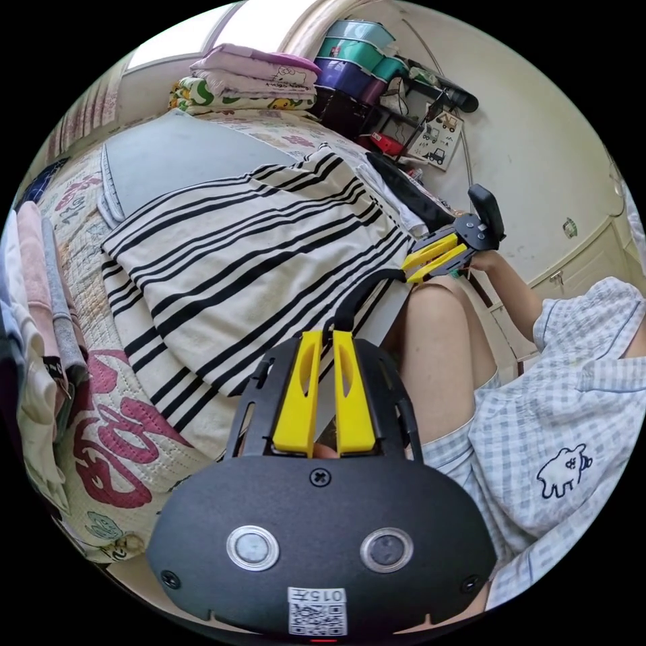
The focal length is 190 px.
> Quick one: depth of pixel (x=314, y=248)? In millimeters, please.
269 mm
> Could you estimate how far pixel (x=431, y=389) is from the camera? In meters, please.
0.247 m
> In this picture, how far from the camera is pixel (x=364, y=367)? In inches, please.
3.6 in
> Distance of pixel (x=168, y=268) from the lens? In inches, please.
6.8 in
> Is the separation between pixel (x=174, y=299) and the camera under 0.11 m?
no
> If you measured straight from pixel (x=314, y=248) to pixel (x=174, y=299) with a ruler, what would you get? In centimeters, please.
19.8 cm
